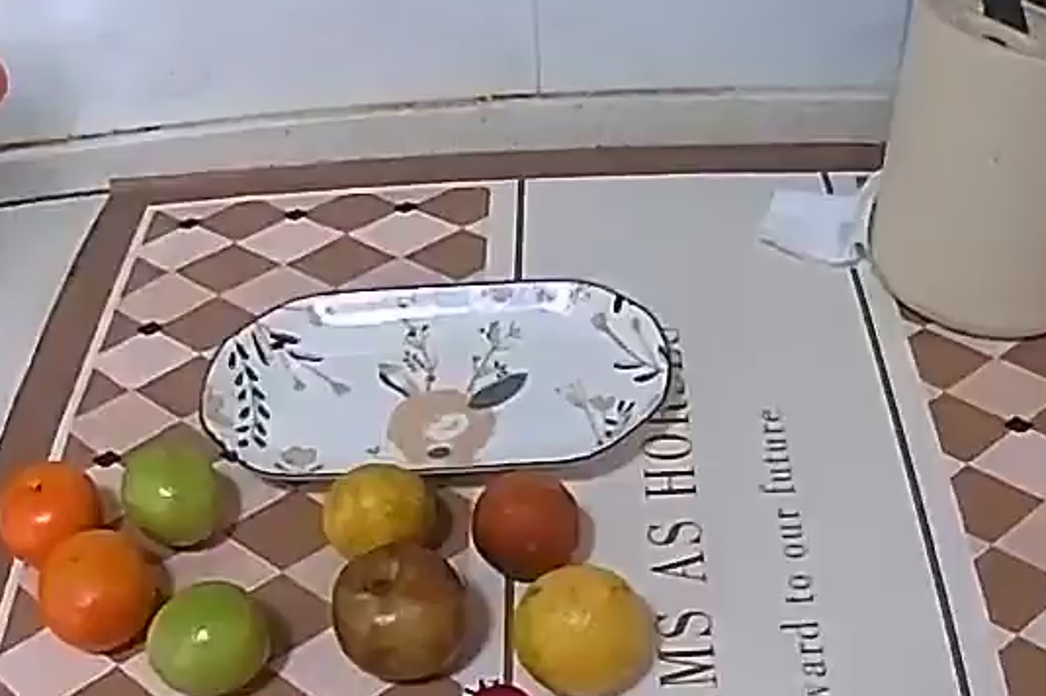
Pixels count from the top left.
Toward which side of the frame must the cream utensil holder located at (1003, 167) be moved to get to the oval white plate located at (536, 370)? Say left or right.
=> left
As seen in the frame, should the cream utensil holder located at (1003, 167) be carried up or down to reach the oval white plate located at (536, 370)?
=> down
